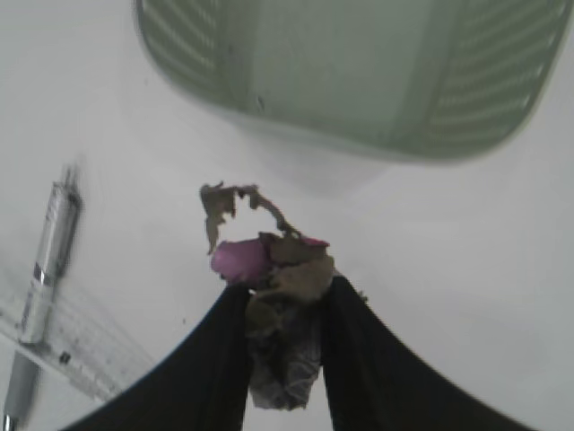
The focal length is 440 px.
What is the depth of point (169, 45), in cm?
18.4
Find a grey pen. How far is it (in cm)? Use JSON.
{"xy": [65, 204], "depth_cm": 24.4}
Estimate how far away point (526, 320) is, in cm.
24.8
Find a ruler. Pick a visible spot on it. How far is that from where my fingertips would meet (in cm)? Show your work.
Where the fingertips would meet: at (284, 290), depth ≈ 12.1 cm
Ruler: at (91, 352), depth ≈ 24.8 cm
Ahead = object depth - fingertip depth = 24.8 - 12.1 = 12.7 cm
Right of the fingertips ≈ -10.9 cm
Down from the fingertips ≈ 6.1 cm
Total distance = √(ahead² + right² + down²) = √(12.7² + (-10.9)² + 6.1²) = 17.8 cm
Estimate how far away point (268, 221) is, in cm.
25.2
